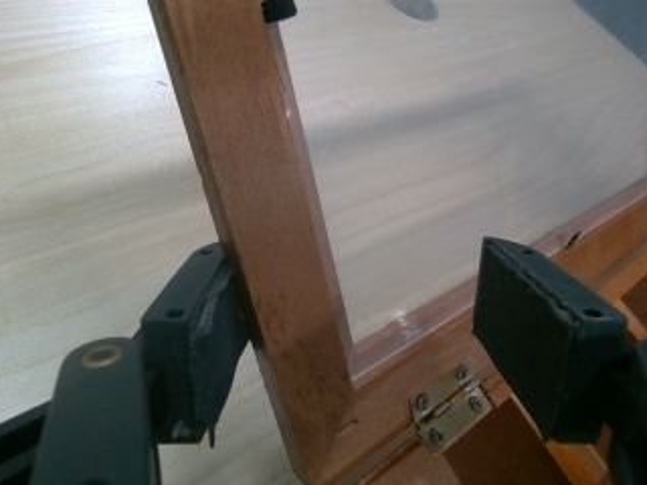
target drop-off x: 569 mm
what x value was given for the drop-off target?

the drop-off target x is 569 mm.

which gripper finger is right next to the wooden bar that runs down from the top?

the left finger is right next to that wooden bar.

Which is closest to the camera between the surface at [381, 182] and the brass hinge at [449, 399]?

the brass hinge at [449, 399]

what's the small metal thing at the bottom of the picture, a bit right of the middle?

it's a brass-coloured hinge screwed onto the wood.

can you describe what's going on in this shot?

a dark two-fingered gripper is reaching toward a brown wooden frame with a clear panel in it. the frame is hinged to another wooden part at the lower right, and there's a pale wood-grain surface behind it.

